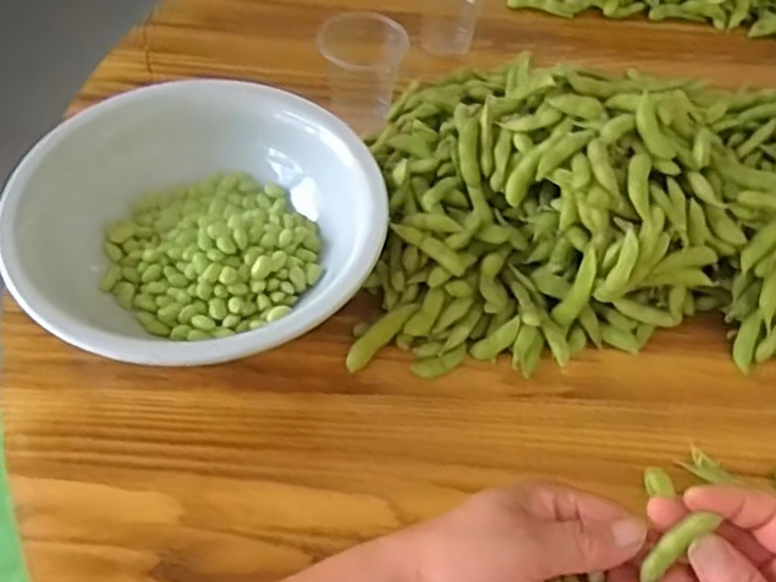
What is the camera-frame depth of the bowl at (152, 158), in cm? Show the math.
Opposite edges: (0, 222), (388, 222)
Actual span across the view: about 24.7 cm
Span in pixels = 388 - 0 = 388 px
Focal length: about 750 px
Distance from the camera = focal length * actual span / span in pixels = 750 * 24.7 / 388 = 47.7 cm
